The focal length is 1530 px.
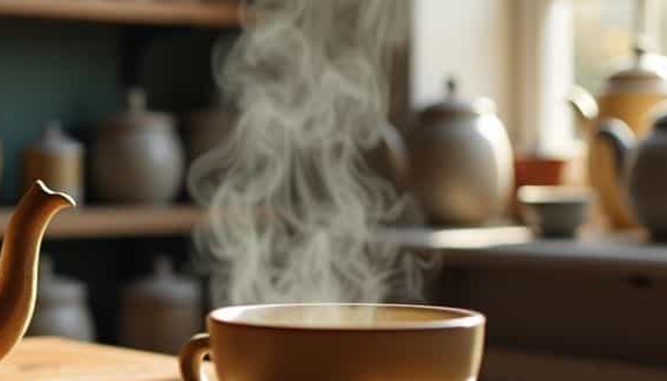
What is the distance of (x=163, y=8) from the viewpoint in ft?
10.5

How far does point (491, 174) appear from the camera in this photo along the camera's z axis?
291 centimetres

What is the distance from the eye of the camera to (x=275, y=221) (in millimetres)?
3231

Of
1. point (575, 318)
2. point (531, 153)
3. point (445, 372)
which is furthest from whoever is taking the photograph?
point (531, 153)

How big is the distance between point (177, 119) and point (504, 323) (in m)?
1.07

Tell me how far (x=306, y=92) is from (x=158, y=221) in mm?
467

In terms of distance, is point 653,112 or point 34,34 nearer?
point 653,112

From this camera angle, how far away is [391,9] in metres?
3.19

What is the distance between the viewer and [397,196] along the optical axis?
3.04 metres

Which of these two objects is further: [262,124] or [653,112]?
[262,124]

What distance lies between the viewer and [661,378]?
8.02 ft

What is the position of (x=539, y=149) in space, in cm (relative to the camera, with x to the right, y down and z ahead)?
(41, -8, 312)

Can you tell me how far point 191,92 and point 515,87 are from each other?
784 mm

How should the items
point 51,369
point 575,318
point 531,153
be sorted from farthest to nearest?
point 531,153 → point 575,318 → point 51,369

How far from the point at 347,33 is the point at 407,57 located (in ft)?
0.51

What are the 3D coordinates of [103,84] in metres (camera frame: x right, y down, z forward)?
(-0.53, -0.24, 3.51)

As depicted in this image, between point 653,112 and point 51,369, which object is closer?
point 51,369

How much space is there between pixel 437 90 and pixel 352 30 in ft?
0.72

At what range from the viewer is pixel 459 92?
3.28m

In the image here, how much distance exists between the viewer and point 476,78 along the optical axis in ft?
10.8

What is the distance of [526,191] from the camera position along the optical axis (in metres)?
2.85

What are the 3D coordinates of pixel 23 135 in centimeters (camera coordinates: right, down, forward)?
(-69, -12, 337)

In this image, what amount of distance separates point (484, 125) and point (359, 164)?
0.34 metres
